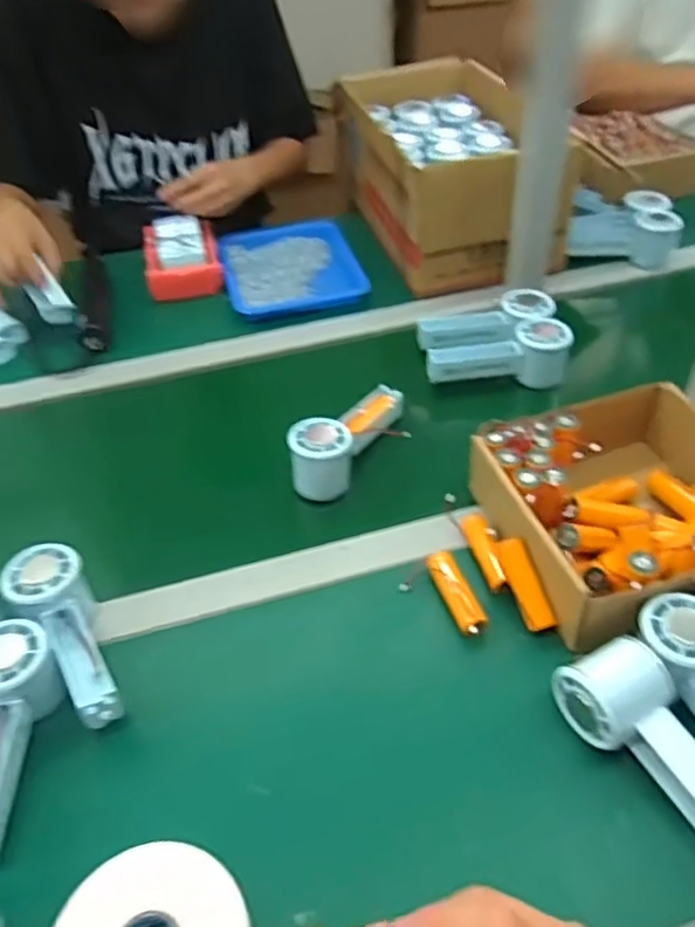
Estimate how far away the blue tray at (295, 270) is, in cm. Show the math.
Edges: (225, 286), (360, 264)
True span ≈ 19.2 cm
Span in pixels = √((360 − 225)² + (286 − 264)²) = 137 px
Focal length ≈ 690 px
Depth = focal length × true span ÷ span in pixels = 690 × 19.2 ÷ 137 = 96.7 cm
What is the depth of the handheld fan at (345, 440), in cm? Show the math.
Edges: (383, 384), (301, 498)
True span ≈ 13.7 cm
Span in pixels = √((383 − 301)² + (498 − 384)²) = 140 px
Depth = focal length × true span ÷ span in pixels = 690 × 13.7 ÷ 140 = 67.5 cm
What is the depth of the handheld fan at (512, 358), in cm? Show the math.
Edges: (426, 354), (570, 354)
True span ≈ 15.9 cm
Span in pixels = 570 − 426 = 144 px
Depth = focal length × true span ÷ span in pixels = 690 × 15.9 ÷ 144 = 76.2 cm
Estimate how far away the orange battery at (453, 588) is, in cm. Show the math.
Edges: (434, 553), (479, 633)
True span ≈ 7.4 cm
Span in pixels = √((479 − 434)² + (633 − 553)²) = 92 px
Depth = focal length × true span ÷ span in pixels = 690 × 7.4 ÷ 92 = 55.5 cm
